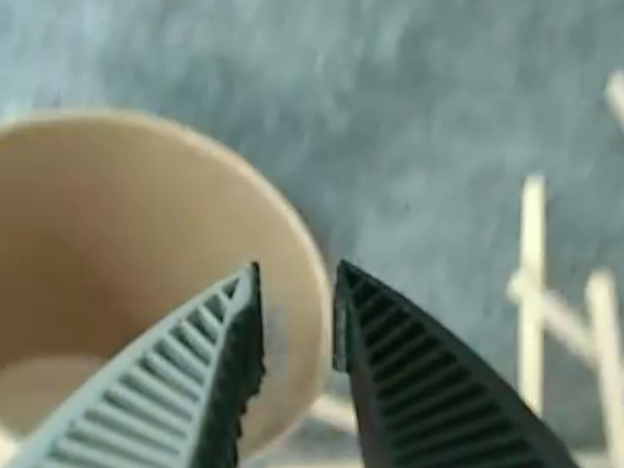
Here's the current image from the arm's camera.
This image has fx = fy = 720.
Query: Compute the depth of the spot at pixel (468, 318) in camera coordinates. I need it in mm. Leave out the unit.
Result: 199
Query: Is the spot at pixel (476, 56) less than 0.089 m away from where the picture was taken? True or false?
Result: False.
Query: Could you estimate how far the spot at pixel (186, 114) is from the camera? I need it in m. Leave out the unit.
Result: 0.181
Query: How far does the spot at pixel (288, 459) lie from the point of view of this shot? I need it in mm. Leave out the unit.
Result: 219
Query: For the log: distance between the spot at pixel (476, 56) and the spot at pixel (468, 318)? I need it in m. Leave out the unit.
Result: 0.072
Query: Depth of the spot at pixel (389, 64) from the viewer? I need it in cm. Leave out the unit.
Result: 17.4
